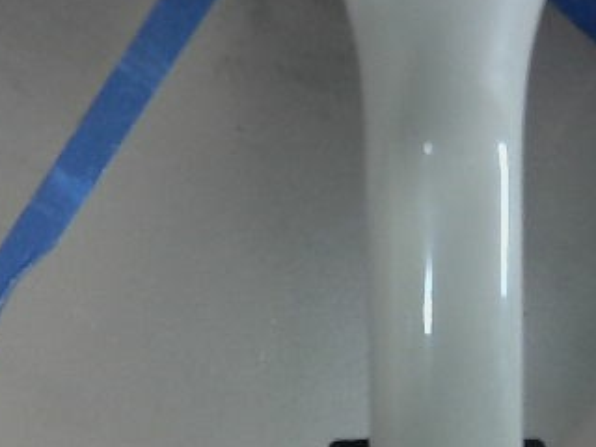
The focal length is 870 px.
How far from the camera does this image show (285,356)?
231 mm

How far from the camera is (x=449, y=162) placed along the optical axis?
0.125 m

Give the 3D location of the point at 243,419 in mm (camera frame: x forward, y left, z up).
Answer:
(235, 15, -53)

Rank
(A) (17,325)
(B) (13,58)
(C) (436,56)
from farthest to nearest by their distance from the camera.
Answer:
(A) (17,325) → (B) (13,58) → (C) (436,56)

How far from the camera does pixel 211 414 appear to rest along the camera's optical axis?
23.2 centimetres

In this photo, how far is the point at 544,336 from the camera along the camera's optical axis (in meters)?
0.244

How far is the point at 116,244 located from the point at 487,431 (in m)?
0.113

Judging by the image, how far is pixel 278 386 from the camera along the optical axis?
233mm

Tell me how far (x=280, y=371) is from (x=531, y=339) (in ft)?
0.239

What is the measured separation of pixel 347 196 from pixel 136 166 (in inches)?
2.01

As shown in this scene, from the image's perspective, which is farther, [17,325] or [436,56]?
[17,325]

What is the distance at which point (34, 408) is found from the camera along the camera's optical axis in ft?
0.729

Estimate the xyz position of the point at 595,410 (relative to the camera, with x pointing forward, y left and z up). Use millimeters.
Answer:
(258, -91, -57)

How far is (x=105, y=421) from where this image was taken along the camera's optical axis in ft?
0.745

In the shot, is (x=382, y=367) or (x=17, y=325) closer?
(x=382, y=367)

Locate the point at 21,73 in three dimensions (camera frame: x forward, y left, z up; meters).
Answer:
(0.194, 0.058, 0.032)

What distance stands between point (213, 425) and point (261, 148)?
0.254 ft

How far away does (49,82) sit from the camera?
0.196 metres

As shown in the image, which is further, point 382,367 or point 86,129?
point 86,129

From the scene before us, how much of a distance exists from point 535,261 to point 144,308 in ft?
0.344

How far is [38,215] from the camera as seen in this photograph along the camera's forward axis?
205mm

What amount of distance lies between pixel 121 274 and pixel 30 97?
0.046 metres

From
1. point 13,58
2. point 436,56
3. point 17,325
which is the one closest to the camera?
point 436,56
